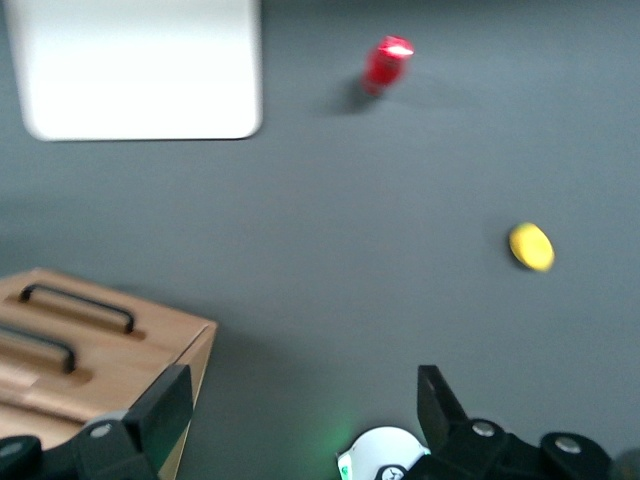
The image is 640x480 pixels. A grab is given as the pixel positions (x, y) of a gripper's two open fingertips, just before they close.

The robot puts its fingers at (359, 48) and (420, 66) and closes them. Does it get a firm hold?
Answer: Yes

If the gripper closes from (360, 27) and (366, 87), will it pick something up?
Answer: No

